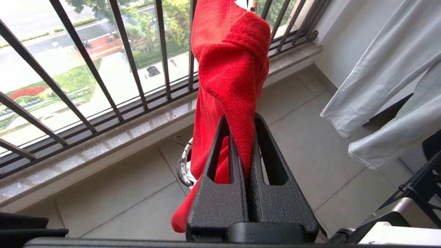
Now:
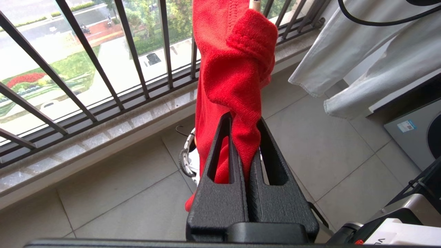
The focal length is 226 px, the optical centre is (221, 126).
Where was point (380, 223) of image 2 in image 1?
[371, 226]
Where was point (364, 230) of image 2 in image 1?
[356, 234]
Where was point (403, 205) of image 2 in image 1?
[393, 209]
